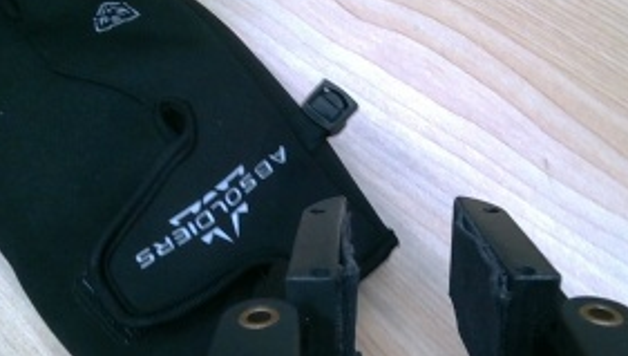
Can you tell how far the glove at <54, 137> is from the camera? 6.0 inches
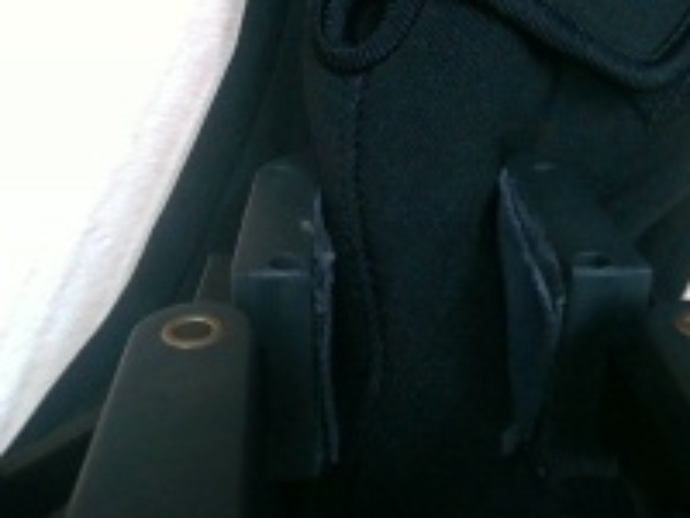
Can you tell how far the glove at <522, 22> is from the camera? 3.4 inches
